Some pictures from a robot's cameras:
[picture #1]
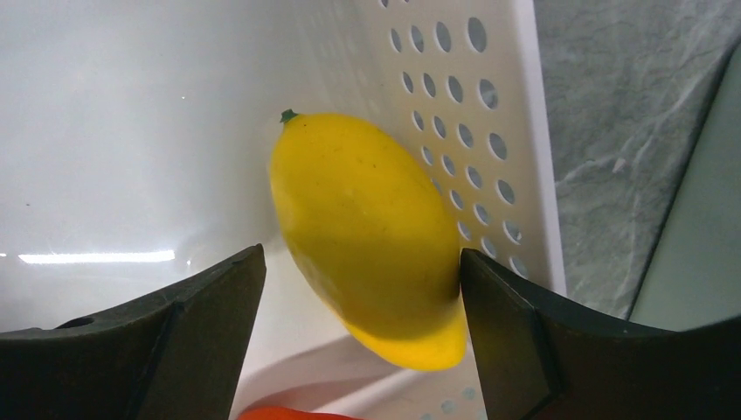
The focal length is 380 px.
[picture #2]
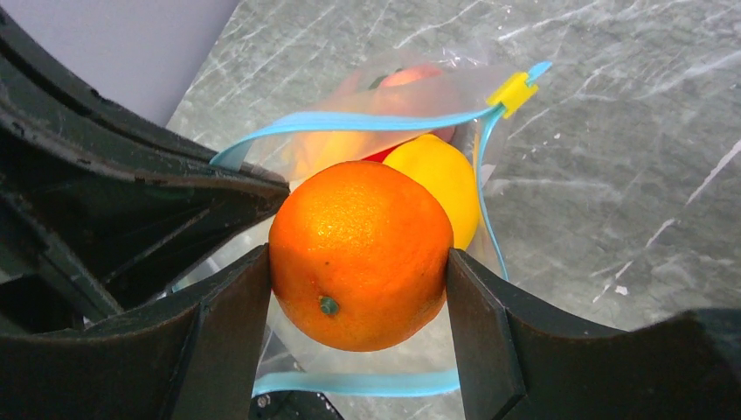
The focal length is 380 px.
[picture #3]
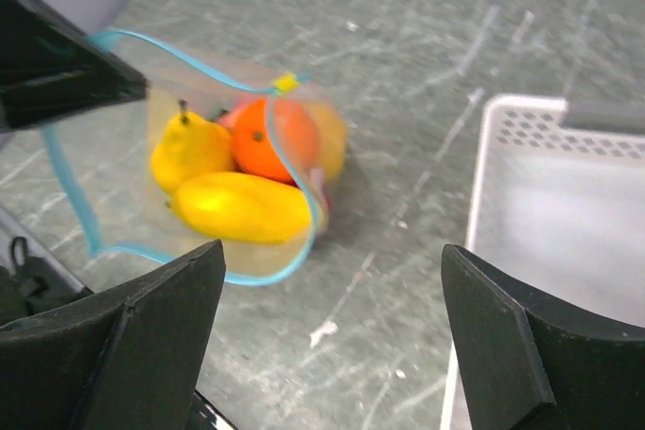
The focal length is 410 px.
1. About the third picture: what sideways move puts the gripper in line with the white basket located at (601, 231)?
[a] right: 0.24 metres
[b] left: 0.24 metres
[a]
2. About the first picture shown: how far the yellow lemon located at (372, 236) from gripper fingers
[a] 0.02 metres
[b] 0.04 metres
[b]
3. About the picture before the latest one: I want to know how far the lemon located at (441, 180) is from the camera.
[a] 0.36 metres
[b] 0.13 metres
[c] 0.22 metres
[c]
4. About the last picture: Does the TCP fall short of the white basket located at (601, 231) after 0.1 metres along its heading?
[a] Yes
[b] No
[a]
